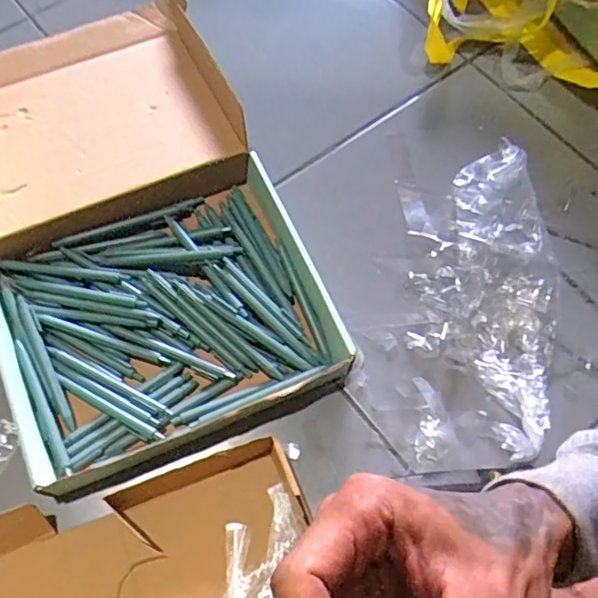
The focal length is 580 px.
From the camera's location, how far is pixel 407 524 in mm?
217

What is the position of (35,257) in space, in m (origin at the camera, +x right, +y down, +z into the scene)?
(-0.266, -0.042, 0.577)

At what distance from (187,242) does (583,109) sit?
0.474m

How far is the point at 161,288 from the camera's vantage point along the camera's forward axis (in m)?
0.571

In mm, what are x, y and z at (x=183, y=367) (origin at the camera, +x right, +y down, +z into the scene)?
(-111, 66, 554)

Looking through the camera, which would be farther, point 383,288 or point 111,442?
point 383,288

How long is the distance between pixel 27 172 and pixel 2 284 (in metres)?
0.128

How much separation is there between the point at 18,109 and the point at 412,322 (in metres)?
0.499

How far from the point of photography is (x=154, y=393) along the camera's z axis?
54.3 centimetres

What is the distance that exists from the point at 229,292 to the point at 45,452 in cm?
22.2

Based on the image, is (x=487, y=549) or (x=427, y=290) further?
(x=427, y=290)

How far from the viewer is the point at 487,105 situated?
72.6 centimetres

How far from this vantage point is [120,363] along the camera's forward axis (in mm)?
552

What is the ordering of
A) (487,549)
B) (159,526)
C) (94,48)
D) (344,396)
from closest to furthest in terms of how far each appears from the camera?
(487,549) → (159,526) → (344,396) → (94,48)

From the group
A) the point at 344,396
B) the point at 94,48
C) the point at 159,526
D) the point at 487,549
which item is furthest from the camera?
the point at 94,48

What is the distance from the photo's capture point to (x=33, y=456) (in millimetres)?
505

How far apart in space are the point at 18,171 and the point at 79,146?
6.9 cm

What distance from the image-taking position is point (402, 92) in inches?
30.24

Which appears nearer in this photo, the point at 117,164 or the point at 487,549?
the point at 487,549

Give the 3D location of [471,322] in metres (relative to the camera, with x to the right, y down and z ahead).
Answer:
(0.168, 0.023, 0.579)

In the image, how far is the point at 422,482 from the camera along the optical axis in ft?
1.735

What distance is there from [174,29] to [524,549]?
0.670 m

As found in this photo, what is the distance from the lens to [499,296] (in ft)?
1.922
